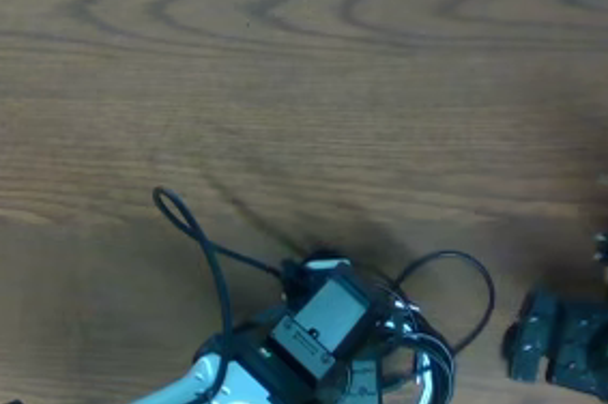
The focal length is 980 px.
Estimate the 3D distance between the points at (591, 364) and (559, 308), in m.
0.05
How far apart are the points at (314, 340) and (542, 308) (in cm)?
17.6
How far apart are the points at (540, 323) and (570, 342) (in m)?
0.03
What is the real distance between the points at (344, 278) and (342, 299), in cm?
1.5
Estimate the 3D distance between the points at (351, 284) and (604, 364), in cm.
18.7
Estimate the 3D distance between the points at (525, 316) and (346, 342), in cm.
13.8
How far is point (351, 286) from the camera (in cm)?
68.0
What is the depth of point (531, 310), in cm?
72.4
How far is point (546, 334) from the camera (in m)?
0.72
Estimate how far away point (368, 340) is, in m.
0.71
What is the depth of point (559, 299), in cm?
72.9
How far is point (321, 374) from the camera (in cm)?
68.6
